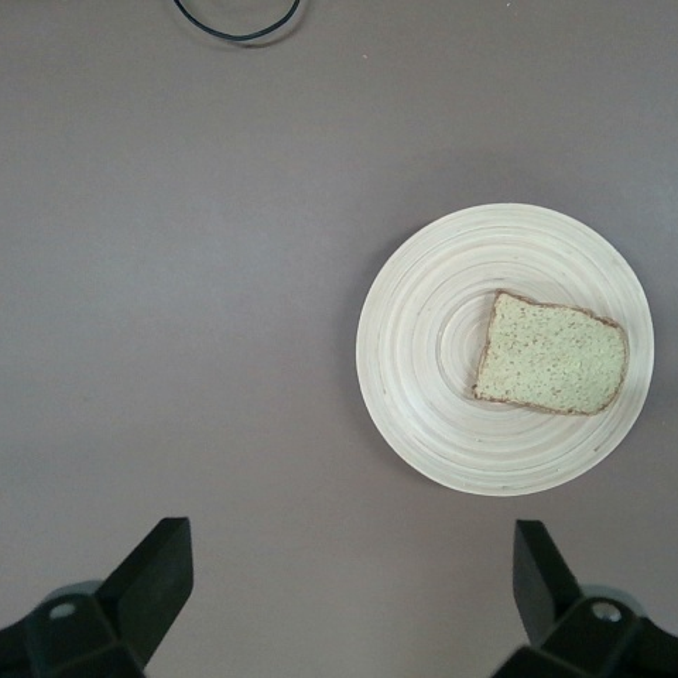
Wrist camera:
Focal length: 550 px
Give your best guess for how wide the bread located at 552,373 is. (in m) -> 0.140 m
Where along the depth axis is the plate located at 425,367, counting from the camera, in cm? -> 58.7 cm
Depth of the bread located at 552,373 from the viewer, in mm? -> 562 mm
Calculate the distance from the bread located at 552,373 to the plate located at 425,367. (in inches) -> 5.2 in
